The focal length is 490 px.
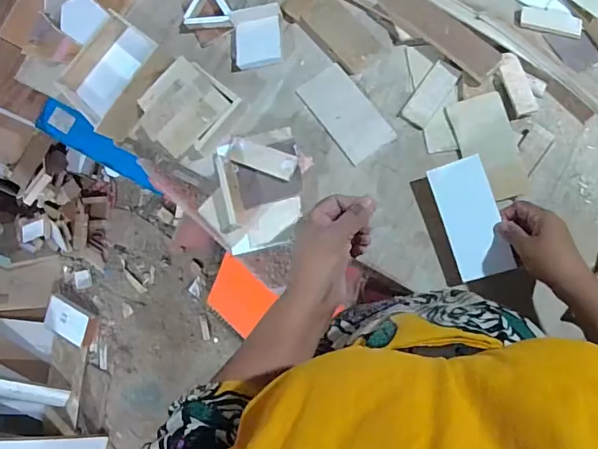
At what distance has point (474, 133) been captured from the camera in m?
0.566

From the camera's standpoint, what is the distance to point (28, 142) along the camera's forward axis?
1297 millimetres

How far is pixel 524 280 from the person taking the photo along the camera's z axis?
53.0cm

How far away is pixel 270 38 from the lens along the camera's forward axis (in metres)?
0.635

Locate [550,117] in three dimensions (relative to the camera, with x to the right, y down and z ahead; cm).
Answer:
(31.3, -14.9, 55.5)

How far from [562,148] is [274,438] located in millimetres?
510

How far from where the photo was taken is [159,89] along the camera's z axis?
0.650 metres

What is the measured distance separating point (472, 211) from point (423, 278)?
0.103 metres

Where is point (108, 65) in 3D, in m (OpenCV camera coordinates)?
(-0.305, -0.260, 0.707)

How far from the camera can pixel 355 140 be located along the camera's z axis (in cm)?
60.8

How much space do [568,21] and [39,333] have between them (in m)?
1.678

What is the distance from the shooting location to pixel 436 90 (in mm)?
589

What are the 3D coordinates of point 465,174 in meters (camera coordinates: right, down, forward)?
(0.186, -0.060, 0.529)

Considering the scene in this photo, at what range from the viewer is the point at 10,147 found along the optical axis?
1291 millimetres

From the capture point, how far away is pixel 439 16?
58.0cm
